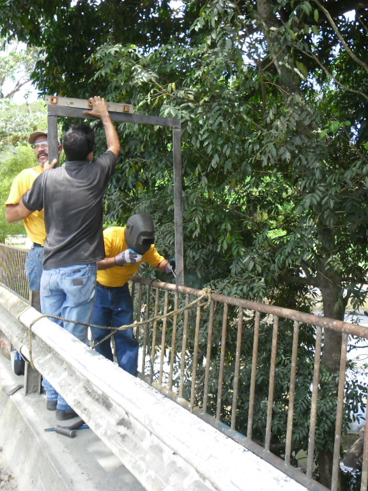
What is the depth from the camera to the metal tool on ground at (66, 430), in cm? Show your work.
Edges: (45, 431), (84, 421)
Actual size parallel to the image plane ≈ 24.6 cm
Apparent size = √((84 - 45)² + (431 - 421)²) = 40 px
Focal length ≈ 520 px
Distance = focal length × actual size / apparent size = 520 × 24.6 / 40 = 319.8 cm
